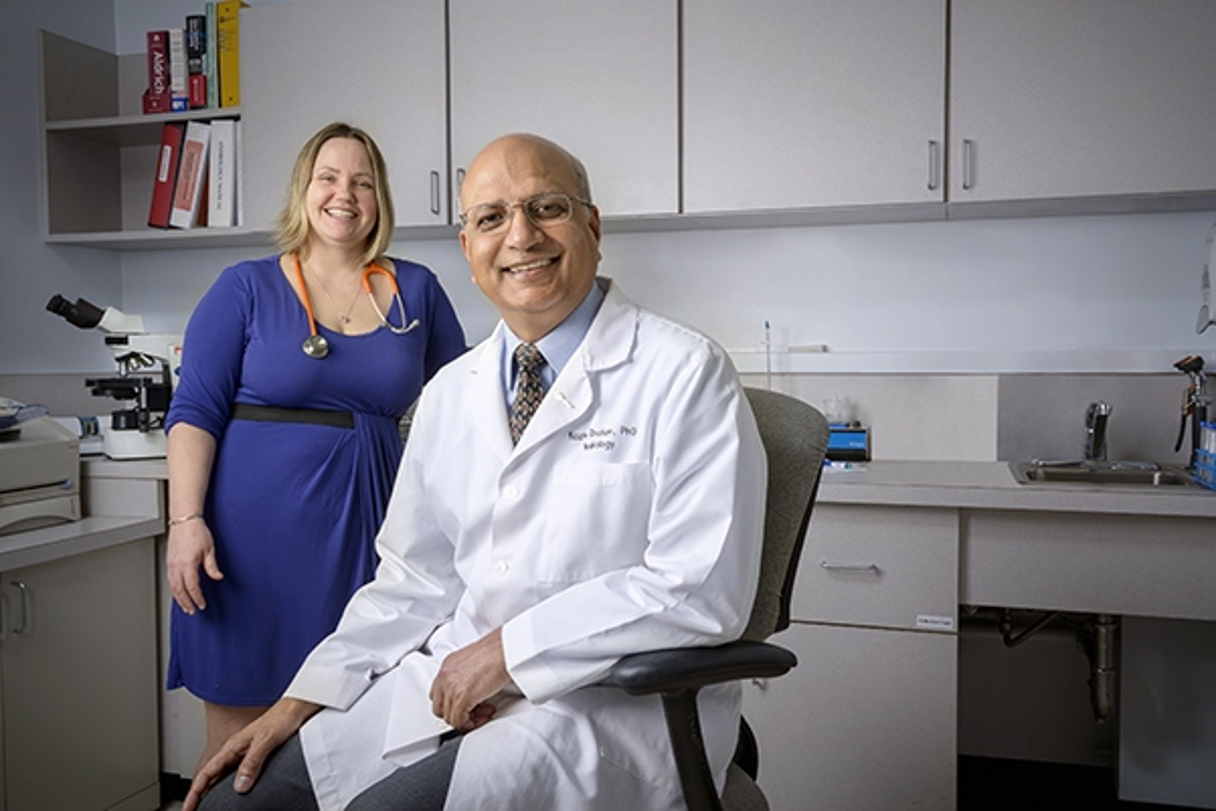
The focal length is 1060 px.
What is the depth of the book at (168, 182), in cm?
299.0
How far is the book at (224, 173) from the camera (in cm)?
293.8
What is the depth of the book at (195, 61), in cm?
296.8
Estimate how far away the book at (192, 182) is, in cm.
296.1
